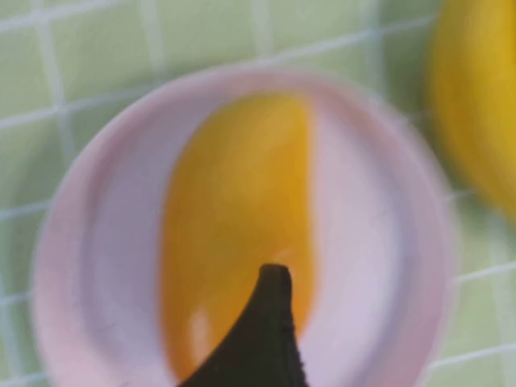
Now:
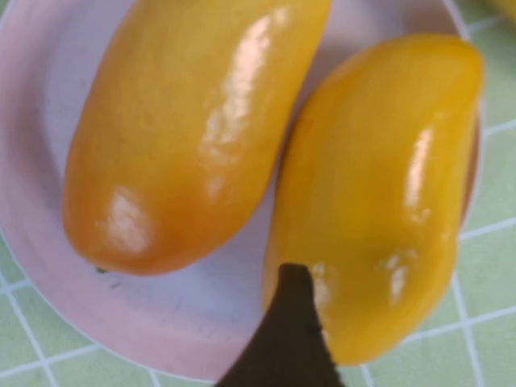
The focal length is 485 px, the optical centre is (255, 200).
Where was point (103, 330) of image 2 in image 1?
out of view
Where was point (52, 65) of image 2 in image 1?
[125, 175]
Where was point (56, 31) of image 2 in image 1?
[135, 149]
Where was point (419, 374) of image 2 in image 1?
out of view
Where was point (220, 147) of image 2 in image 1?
hidden
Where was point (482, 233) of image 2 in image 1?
[476, 355]
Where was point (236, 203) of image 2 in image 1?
hidden
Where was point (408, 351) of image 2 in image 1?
out of view
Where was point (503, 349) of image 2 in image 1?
out of view
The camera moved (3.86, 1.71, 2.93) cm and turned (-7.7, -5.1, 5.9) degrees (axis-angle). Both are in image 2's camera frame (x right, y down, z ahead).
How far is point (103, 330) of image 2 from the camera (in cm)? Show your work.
In image 1: out of view, so can't triangulate
Estimated depth ≈ 21.1 cm
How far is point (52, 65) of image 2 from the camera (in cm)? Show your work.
In image 1: (125, 175)
Lens distortion: small
Corrected for the turn = (125, 175) rotated by (7.7, 5.1, -5.9) degrees = (164, 121)
Shift in x = 164 − 52 = 112 px
Pixels from centre = 164 − 255 = -91 px
Depth = (focal length × move right − pixels from centre × move ahead) ÷ shift = (485 × 3.86 − (-91) × 2.93) ÷ 112 = (1872.1 − (-266.63)) ÷ 112 = 2138.73 ÷ 112 = 19.1 cm
